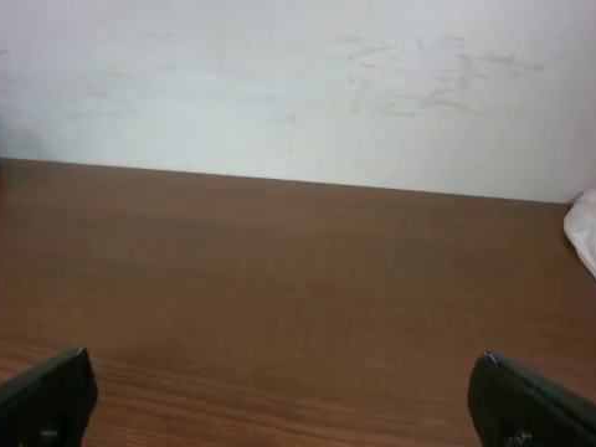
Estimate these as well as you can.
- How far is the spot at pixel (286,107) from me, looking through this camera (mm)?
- About 592 millimeters
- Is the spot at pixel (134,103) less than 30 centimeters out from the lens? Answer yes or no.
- No
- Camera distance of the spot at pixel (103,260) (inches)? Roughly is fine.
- About 17 inches
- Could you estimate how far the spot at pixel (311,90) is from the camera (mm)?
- About 577 millimeters
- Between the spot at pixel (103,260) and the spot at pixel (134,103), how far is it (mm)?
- About 291 millimeters
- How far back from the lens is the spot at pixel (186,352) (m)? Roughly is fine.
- About 0.32 meters
